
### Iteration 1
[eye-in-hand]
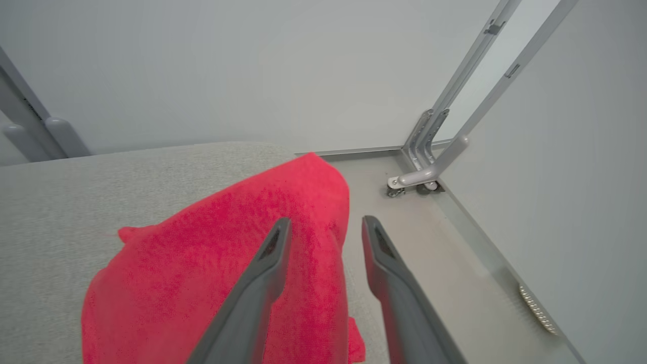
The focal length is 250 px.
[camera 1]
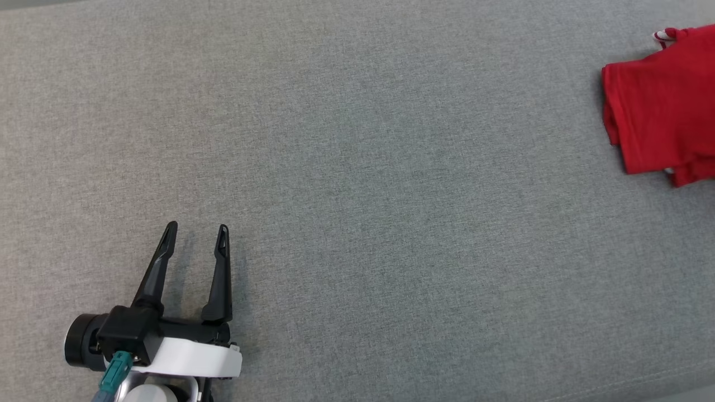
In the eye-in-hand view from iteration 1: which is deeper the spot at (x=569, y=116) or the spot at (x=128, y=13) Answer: the spot at (x=569, y=116)
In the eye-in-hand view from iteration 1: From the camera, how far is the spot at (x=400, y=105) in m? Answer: around 0.764m

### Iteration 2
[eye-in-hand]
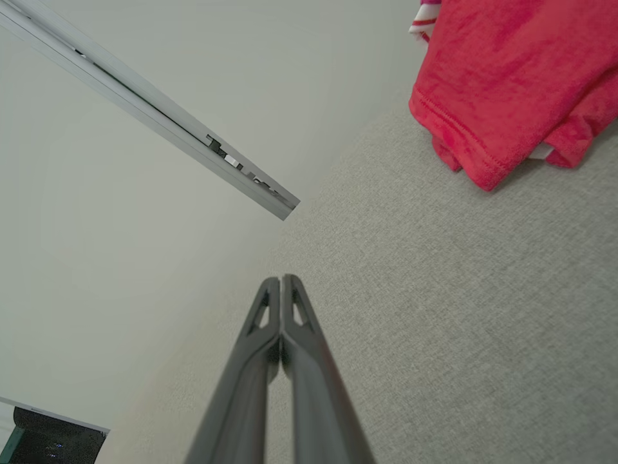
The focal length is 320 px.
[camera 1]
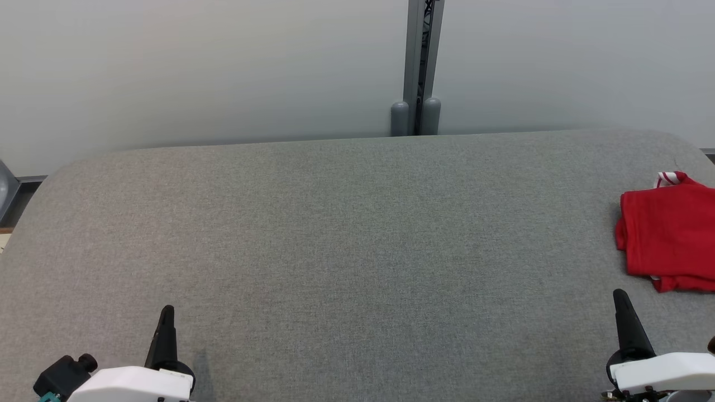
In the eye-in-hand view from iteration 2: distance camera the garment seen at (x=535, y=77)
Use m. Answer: around 0.189m
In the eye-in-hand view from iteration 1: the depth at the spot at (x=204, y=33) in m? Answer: around 0.404m
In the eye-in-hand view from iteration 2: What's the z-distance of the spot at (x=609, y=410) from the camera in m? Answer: around 0.124m
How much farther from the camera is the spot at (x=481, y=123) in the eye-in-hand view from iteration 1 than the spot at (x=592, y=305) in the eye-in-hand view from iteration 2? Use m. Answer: 0.580m
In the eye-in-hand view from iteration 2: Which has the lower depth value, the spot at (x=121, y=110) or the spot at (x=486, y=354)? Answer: the spot at (x=486, y=354)
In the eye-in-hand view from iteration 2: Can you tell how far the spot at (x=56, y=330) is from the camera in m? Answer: around 0.691m
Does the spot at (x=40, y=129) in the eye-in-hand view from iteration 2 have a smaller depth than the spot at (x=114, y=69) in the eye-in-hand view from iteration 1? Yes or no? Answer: no
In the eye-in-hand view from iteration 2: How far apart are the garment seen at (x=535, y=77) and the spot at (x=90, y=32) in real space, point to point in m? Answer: around 0.579m
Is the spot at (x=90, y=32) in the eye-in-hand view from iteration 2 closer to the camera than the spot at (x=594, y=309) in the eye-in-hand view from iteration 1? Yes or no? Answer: yes
